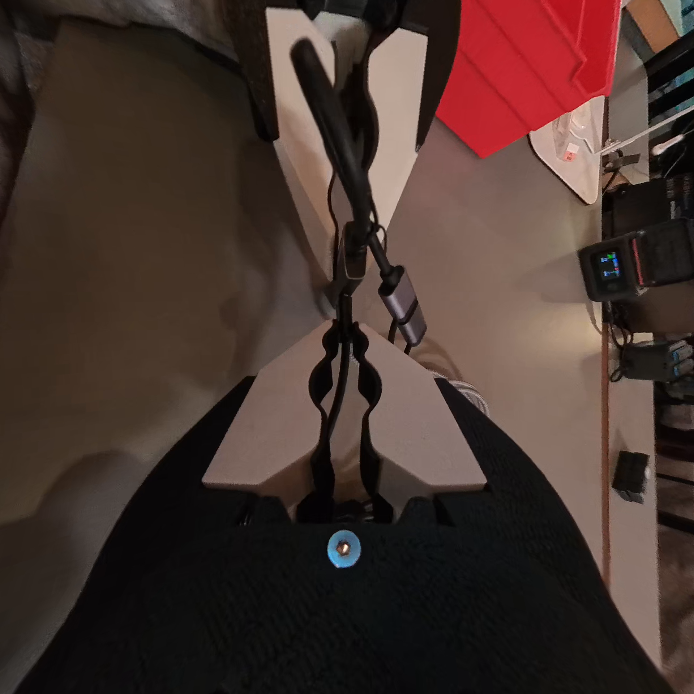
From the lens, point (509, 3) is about 18.4 cm away.
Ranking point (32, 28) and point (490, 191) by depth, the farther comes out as point (490, 191).
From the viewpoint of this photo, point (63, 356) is 14.1 cm away.
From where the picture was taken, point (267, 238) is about 19.2 cm away.
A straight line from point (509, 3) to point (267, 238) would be 21.3 cm long.
